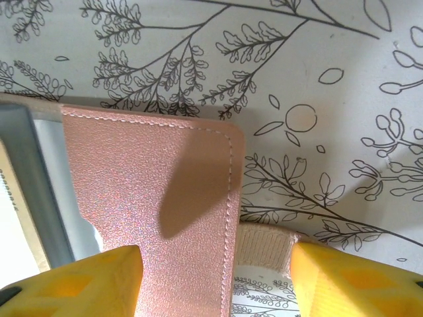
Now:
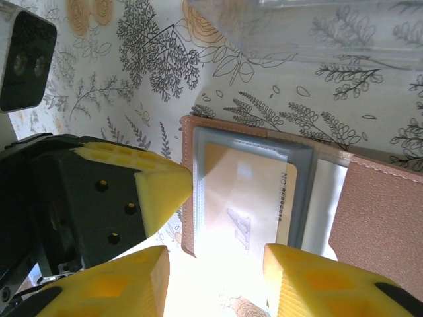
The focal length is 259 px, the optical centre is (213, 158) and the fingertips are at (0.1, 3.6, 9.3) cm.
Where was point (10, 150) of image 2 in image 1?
out of view
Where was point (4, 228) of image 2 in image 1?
out of view
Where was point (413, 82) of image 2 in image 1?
[81, 6]
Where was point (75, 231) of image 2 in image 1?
out of view
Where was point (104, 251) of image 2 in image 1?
out of view
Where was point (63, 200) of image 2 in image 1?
out of view
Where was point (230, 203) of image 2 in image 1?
out of view
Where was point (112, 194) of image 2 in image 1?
out of view
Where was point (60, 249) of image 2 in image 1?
out of view
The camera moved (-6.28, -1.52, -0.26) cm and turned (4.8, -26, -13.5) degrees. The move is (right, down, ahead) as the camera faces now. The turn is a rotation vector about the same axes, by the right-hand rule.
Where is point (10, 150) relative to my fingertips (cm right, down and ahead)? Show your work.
Same point in image 1: out of view, so can't triangulate
Depth by eye ≈ 11.5 cm
Right of the camera = (x - centre x) · depth / focal length = (10 - 213) · 11.5 / 259 = -9.0 cm
Down from the camera = (y - centre y) · depth / focal length = (150 - 158) · 11.5 / 259 = -0.4 cm
From the fingertips = (right, down, depth) - fingertips = (-9.0, -0.4, 11.5) - (0.1, 3.6, 9.3) = (-9.1, -4.0, 2.2) cm
Would closing now pinch that exact spot? no
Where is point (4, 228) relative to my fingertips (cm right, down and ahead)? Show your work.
Same point in image 1: out of view, so can't triangulate
Depth by eye ≈ 10.1 cm
Right of the camera ≈ -8.3 cm
Down from the camera ≈ 2.8 cm
From the fingertips = (right, down, depth) - fingertips = (-8.3, 2.8, 10.1) - (0.1, 3.6, 9.3) = (-8.4, -0.8, 0.8) cm
Would closing now pinch that exact spot? no
